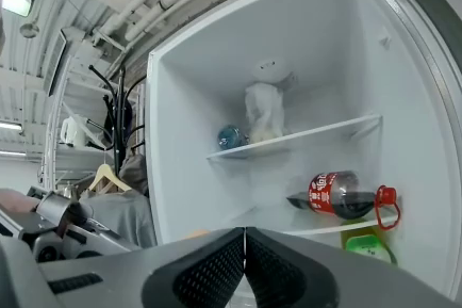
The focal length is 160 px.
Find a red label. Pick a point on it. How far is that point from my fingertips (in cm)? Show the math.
Where the fingertips would meet: pixel (235, 229), depth ≈ 10.7 cm
Red label: pixel (326, 192), depth ≈ 31.6 cm
Forward = object depth − fingertip depth = 31.6 − 10.7 = 20.9 cm
Right of the fingertips ≈ 17.9 cm
Down from the fingertips ≈ 3.0 cm
Distance = √(forward² + right² + down²) = √(20.9² + 17.9² + 3.0²) = 27.7 cm
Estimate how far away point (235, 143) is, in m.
0.40
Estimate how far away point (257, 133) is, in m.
0.48
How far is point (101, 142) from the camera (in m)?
0.62
